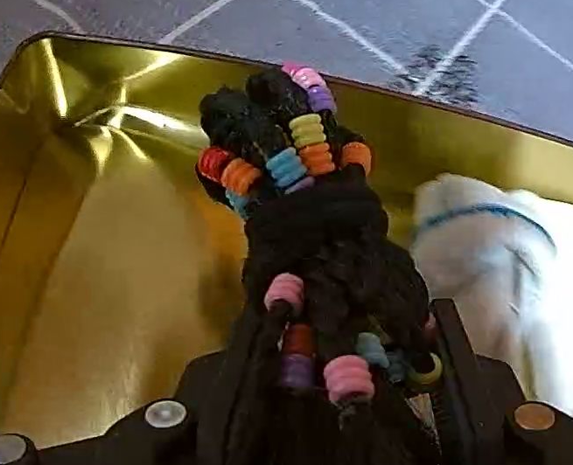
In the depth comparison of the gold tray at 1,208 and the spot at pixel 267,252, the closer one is the spot at pixel 267,252.
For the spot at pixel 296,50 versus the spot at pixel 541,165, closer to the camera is the spot at pixel 541,165.
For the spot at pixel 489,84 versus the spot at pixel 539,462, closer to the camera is the spot at pixel 539,462.
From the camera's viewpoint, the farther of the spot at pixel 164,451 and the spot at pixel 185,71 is the spot at pixel 185,71.
